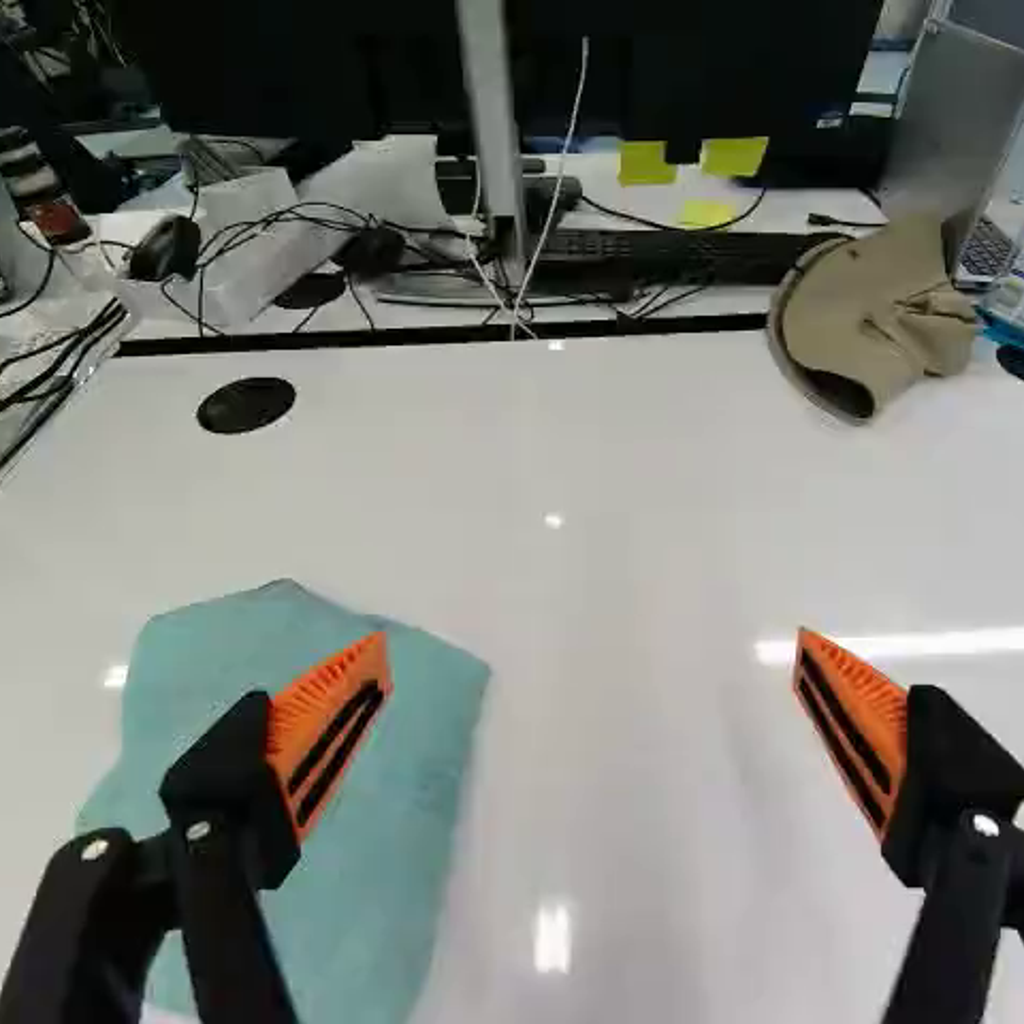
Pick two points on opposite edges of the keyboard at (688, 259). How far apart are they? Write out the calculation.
True span ~ 30.9 cm
Endpoints: (541, 257), (794, 261)
Apparent span = sqrt((794 - 541)**2 + (261 - 257)**2) = 253 px
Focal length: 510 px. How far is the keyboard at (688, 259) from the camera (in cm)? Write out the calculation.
Distance = focal length * true span / apparent span = 510 * 30.9 / 253 = 62.3 cm
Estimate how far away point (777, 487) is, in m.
0.43
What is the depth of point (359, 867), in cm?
24.9
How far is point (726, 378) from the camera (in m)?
0.53
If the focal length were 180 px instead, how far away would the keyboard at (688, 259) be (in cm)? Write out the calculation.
Distance = focal length * true span / apparent span = 180 * 30.9 / 253 = 22.0 cm
